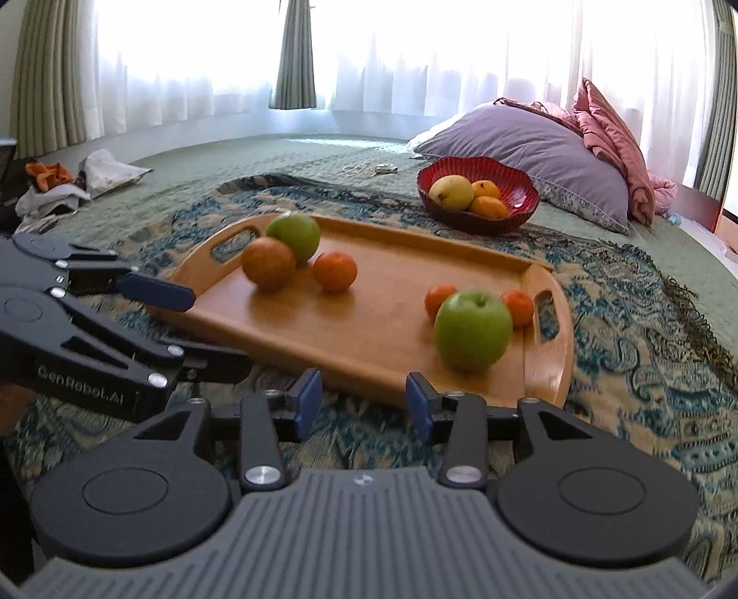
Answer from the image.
- the purple pillow near (x=531, y=138) vs the wooden tray near (x=369, y=323) closest: The wooden tray.
- farther one between the spot at (x=345, y=265) and the spot at (x=194, y=213): The spot at (x=194, y=213).
- the wooden tray near (x=369, y=323) → the spot at (x=175, y=95) length: 136.1 cm.
- range to the red bowl near (x=520, y=194): 55.2 cm.
- real distance the red bowl near (x=520, y=194) to the spot at (x=194, y=213): 56.8 cm.
- dist the purple pillow near (x=531, y=138) to the spot at (x=345, y=265): 81.8 cm.
- foreground pick, the spot at (x=536, y=130) vs the spot at (x=338, y=150): The spot at (x=536, y=130).
